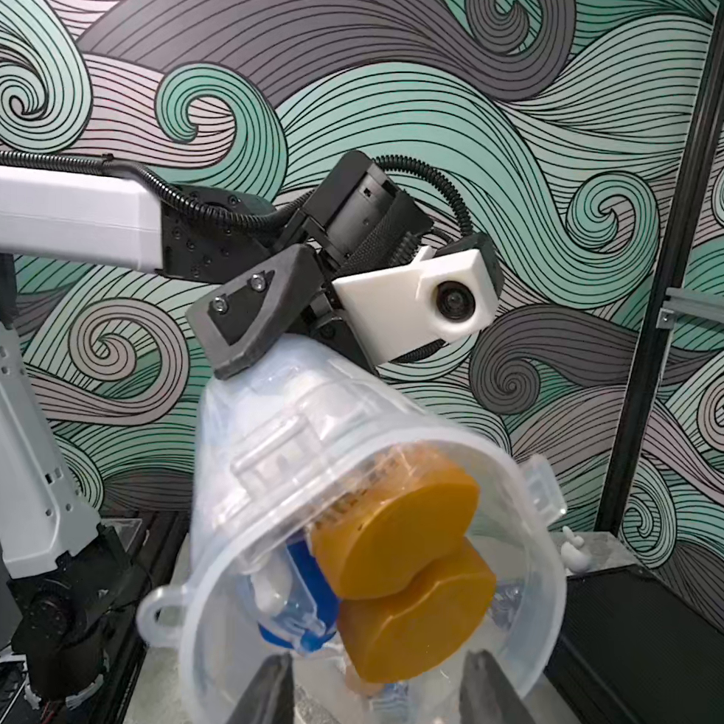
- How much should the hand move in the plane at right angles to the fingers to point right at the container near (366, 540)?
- Slide 1 mm to the left and 11 mm up.
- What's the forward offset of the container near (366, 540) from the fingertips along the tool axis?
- 24 mm in the pointing direction.
